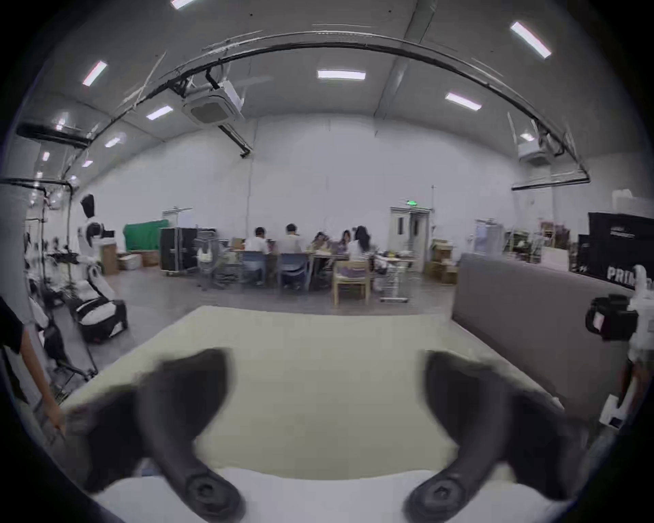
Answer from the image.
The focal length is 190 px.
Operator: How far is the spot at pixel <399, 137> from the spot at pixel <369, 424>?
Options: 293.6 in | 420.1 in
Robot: 293.6 in
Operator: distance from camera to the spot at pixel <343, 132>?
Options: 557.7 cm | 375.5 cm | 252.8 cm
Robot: 557.7 cm
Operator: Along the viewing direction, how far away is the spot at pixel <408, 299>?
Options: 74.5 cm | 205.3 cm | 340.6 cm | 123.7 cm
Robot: 340.6 cm
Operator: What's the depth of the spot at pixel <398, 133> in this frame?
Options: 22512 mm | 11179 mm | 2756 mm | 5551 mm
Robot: 5551 mm
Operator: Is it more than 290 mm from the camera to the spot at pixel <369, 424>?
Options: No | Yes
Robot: Yes
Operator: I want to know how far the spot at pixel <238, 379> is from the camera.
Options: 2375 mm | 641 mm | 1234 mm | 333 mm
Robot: 641 mm
